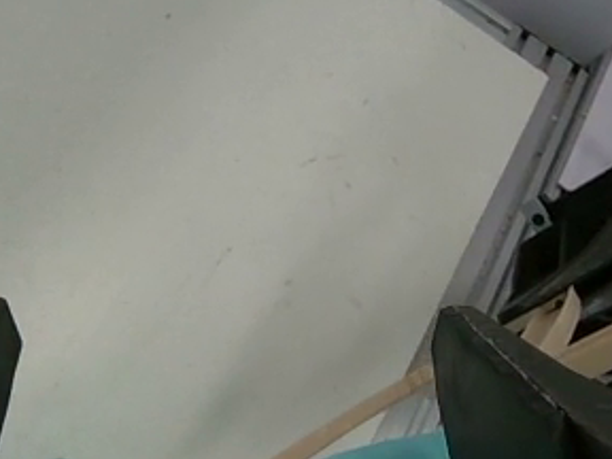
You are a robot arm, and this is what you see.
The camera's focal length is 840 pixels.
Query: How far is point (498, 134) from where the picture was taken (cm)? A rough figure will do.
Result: Point (498, 134) appears at a camera distance of 73 cm.
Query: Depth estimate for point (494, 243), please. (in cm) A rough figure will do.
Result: Along the camera's viewing axis, point (494, 243) is 69 cm out.
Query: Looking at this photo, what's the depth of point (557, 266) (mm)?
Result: From the viewpoint of this photo, point (557, 266) is 368 mm away.
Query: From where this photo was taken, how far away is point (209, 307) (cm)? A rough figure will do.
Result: Point (209, 307) sits 57 cm from the camera.
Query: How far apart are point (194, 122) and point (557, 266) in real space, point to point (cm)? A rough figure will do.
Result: The straight-line distance between point (194, 122) and point (557, 266) is 34 cm.
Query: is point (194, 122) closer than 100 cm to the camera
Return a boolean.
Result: true
